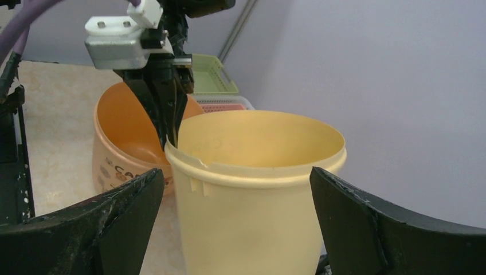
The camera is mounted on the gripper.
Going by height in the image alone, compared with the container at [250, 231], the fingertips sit higher.
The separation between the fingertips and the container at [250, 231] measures 13.8 cm.
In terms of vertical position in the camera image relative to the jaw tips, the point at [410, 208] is further down.
